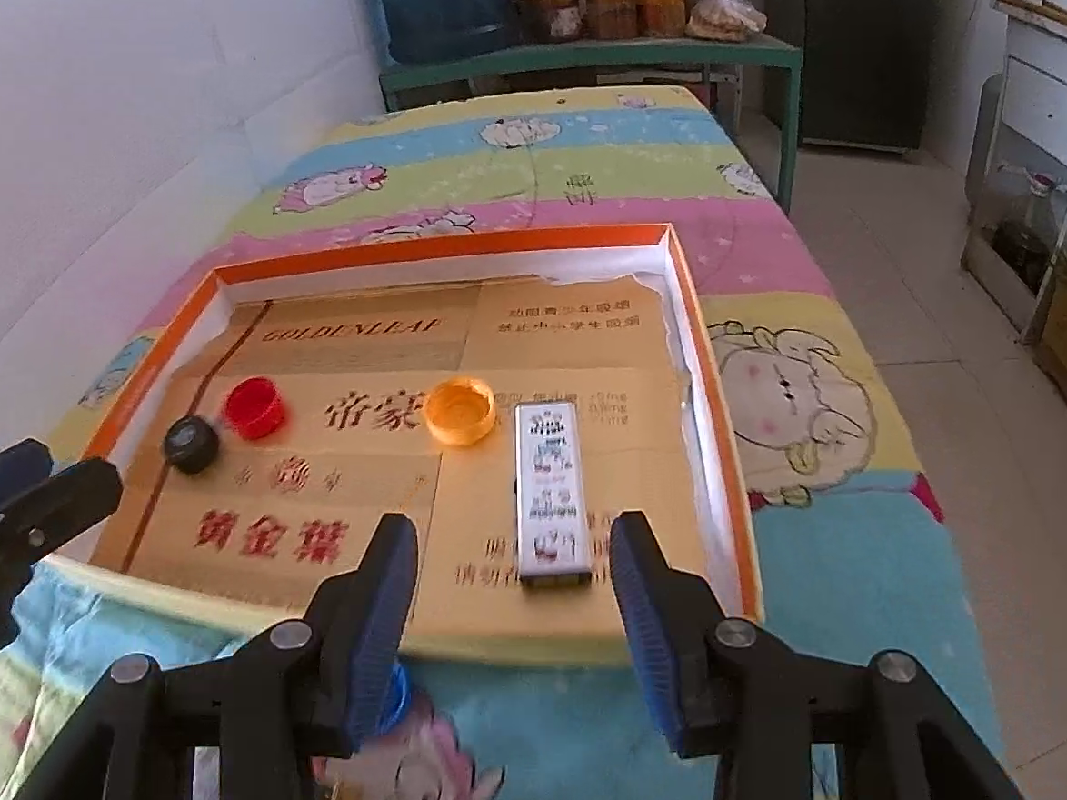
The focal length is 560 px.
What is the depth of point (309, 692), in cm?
6.8
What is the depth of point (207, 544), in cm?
21.2
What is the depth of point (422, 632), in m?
0.15
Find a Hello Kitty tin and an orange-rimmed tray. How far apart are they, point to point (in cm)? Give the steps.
Hello Kitty tin: at (549, 489), depth: about 20.2 cm
Orange-rimmed tray: at (723, 466), depth: about 18.9 cm
Gap across the image: about 6.3 cm
Depth gap = 20.2 - 18.9 = 1.3 cm
Straight-line distance = sqrt(gap across the image^2 + depth gap^2) = sqrt(6.3^2 + 1.3^2) = 6.4 cm
